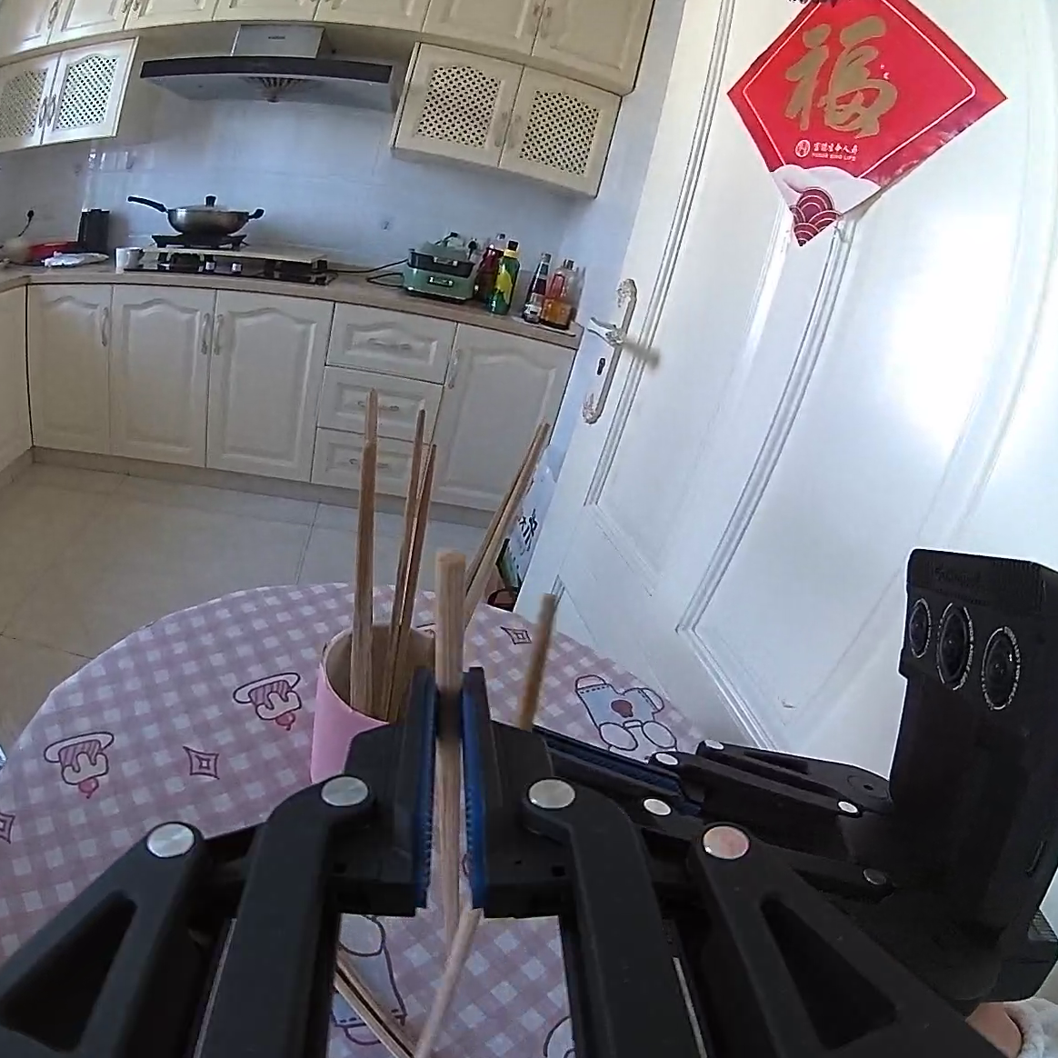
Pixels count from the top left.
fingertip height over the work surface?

22.6 cm

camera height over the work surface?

32.2 cm

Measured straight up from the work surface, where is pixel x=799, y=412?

25.8 cm

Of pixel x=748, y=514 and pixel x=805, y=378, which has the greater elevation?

pixel x=805, y=378

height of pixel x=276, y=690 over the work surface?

0.0 cm

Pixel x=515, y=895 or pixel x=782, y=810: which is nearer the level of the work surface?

pixel x=782, y=810

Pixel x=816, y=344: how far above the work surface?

33.4 cm

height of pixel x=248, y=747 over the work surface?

0.0 cm

